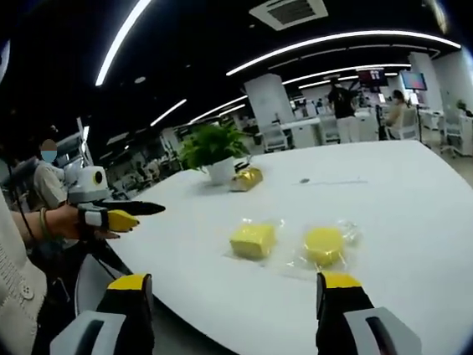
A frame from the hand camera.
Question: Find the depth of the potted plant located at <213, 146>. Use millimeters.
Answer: roughly 807 mm

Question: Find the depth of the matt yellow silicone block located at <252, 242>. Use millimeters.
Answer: roughly 358 mm

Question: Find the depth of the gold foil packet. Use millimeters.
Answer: roughly 748 mm

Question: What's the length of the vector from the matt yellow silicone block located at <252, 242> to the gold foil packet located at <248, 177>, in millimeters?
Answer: roughly 430 mm

